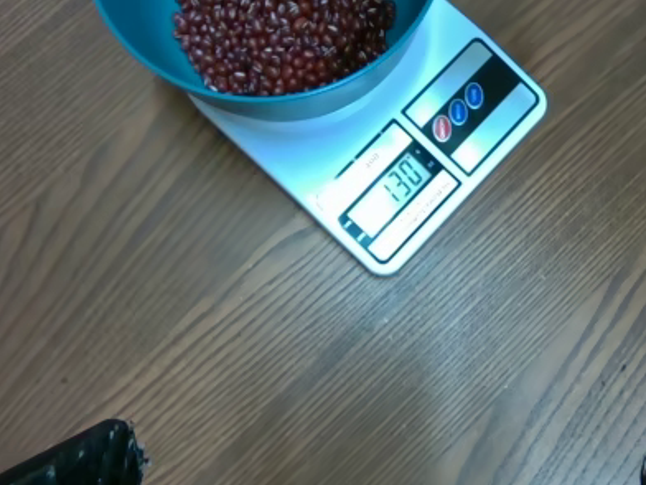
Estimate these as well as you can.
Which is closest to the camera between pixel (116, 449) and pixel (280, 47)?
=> Pixel (116, 449).
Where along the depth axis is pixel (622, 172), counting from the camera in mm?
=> About 314 mm.
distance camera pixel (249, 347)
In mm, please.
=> About 322 mm.
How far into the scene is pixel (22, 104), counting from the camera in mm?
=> About 369 mm.
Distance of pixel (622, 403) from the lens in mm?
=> About 289 mm.
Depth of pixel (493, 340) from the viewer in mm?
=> About 305 mm.
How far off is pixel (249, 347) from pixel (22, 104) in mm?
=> About 212 mm.
